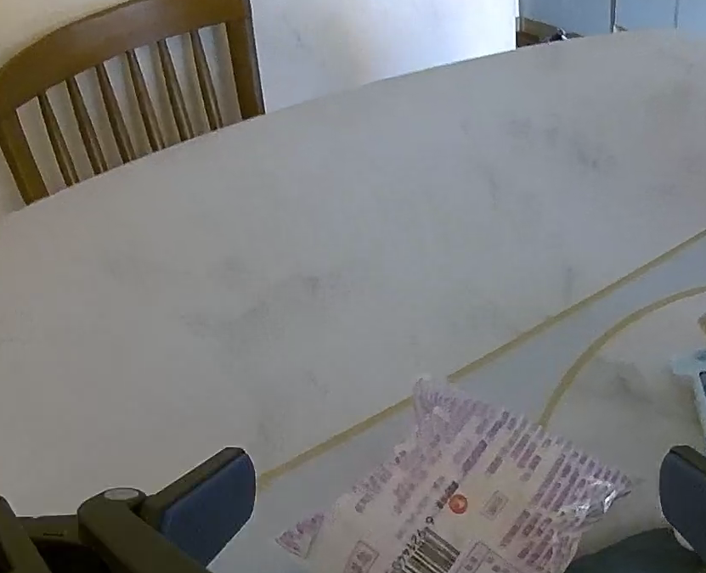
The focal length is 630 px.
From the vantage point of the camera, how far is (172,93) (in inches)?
38.61

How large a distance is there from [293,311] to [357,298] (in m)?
0.029

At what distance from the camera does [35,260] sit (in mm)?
361

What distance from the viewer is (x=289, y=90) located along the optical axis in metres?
1.132

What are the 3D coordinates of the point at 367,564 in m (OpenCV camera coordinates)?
(0.002, 0.067, 0.145)

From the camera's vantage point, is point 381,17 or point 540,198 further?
point 381,17

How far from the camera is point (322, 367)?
25.7 cm

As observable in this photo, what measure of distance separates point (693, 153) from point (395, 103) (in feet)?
0.709

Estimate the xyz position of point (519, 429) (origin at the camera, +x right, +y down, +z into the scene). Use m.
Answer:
(0.044, 0.039, 0.166)

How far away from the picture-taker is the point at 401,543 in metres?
0.145

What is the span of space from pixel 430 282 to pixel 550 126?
0.184 metres

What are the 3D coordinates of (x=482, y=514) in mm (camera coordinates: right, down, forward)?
(31, 56, 148)

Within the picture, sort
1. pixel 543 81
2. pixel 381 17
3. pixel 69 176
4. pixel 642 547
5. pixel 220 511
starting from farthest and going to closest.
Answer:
pixel 381 17 > pixel 69 176 > pixel 543 81 > pixel 642 547 > pixel 220 511

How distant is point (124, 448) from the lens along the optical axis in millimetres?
237

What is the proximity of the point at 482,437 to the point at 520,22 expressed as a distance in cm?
314.3

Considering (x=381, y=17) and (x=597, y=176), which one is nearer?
(x=597, y=176)

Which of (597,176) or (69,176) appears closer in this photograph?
(597,176)

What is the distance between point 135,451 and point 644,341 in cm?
20.9

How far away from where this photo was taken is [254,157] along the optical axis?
417 millimetres

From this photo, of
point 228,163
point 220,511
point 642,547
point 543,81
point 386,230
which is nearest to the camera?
point 220,511

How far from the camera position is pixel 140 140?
1004 millimetres

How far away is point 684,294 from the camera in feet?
0.849

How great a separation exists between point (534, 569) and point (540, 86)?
0.404m
